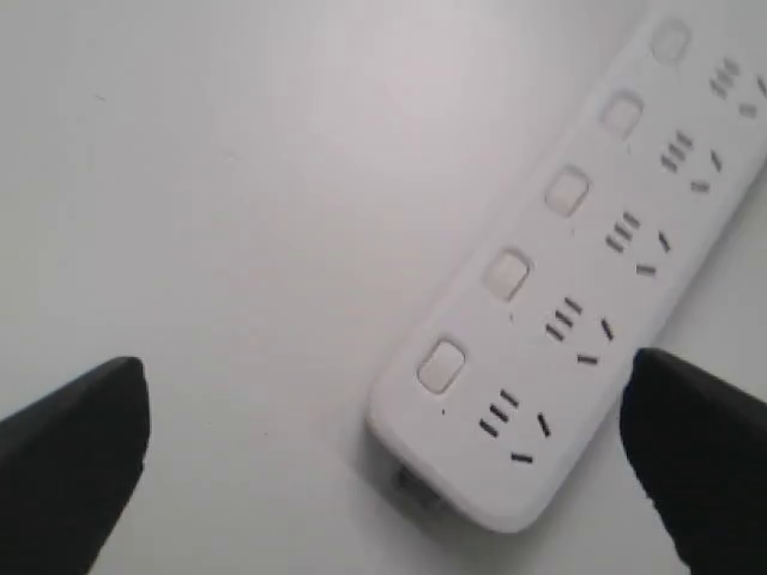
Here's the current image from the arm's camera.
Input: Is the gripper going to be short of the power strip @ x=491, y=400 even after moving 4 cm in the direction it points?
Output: Yes
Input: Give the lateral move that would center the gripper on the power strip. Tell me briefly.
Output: About 3.7 cm to the right, I think.
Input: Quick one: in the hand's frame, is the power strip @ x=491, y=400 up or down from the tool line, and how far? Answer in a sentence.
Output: The gripper should go 4.7 cm down.
